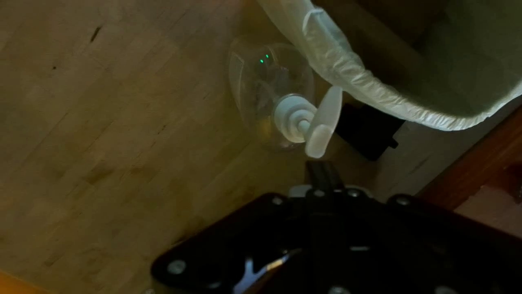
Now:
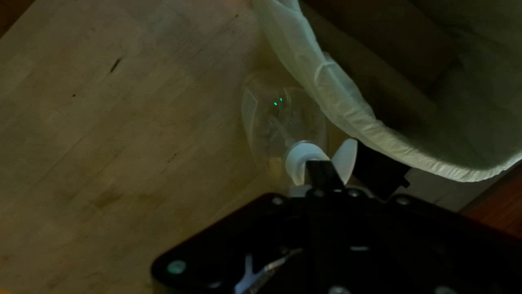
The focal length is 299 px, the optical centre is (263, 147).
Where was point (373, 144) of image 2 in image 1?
[362, 95]
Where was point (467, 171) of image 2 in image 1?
[453, 119]
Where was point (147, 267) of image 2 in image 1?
[144, 240]
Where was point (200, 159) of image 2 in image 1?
[190, 129]
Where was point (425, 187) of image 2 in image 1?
[412, 148]
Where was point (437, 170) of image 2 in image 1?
[425, 120]
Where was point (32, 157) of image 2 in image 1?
[16, 135]
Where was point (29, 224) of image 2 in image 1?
[20, 203]
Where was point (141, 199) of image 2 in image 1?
[133, 172]
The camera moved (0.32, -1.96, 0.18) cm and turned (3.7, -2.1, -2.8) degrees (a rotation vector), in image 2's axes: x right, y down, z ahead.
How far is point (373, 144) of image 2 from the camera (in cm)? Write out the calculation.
In image 1: (362, 95)
Lens distortion: small
Corrected for the turn = (362, 95) rotated by (-3.7, 2.1, 2.8) degrees = (375, 119)
Shift in y = 119 - 144 = -25 px
Pixels from centre = 119 - 147 = -28 px
Depth = (focal length * move down - pixels from centre * move ahead) / shift = (299 * (-1.96) - (-28) * 0.18) / (-25) = (-586.04 - (-5.04)) / (-25) = -581 / (-25) = 23.2 cm
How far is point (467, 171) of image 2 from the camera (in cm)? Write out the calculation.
In image 1: (453, 119)
Lens distortion: small
Corrected for the turn = (453, 119) rotated by (-3.7, 2.1, 2.8) degrees = (469, 148)
Shift in y = 148 - 171 = -23 px
Pixels from centre = 148 - 147 = 1 px
Depth = (focal length * move down - pixels from centre * move ahead) / shift = (299 * (-1.96) - 1 * 0.18) / (-23) = (-586.04 - 0.18) / (-23) = -586.22 / (-23) = 25.5 cm
